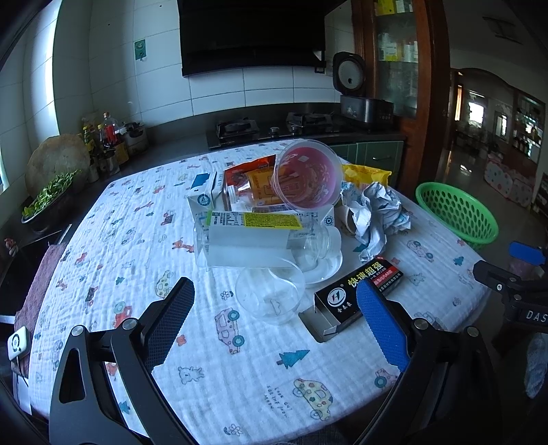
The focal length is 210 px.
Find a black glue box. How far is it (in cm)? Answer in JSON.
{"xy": [335, 309], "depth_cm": 18.9}
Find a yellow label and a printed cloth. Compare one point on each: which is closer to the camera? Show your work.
Yellow label: at (252, 220), depth ≈ 21.6 cm
Printed cloth: at (240, 379), depth ≈ 15.2 cm
Comparison: 15.2 < 21.6
Answer: printed cloth
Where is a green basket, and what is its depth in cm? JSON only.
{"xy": [455, 212], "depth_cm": 47.6}
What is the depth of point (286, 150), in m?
0.24
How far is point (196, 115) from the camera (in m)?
1.08
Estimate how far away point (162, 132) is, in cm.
105.0
